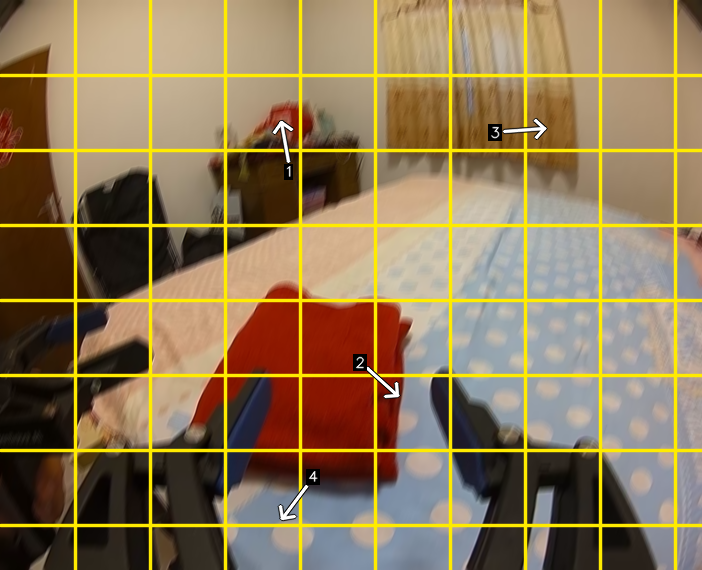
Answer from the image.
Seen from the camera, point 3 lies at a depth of 1.48 m.
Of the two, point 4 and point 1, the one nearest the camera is point 4.
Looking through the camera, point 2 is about 0.22 m away.
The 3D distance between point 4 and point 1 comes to 2.50 m.
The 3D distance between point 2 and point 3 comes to 2.16 m.
